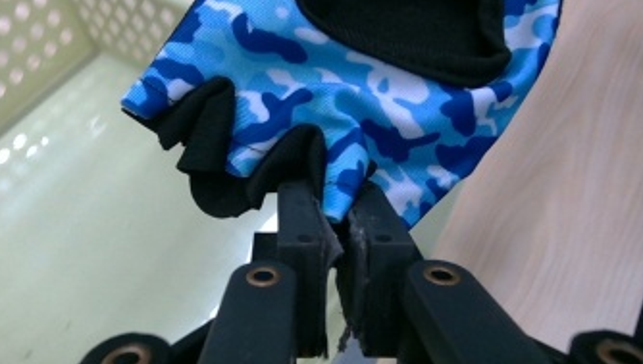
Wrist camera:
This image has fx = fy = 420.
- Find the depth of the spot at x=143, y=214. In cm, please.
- Around 24.5 cm.
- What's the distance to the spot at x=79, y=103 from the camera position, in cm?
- Around 28.5 cm.
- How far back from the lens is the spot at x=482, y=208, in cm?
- Around 25.0 cm.
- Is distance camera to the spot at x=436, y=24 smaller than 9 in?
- Yes.
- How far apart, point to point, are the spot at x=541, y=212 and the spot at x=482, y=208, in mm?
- Around 34 mm.
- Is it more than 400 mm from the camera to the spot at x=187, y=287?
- No.
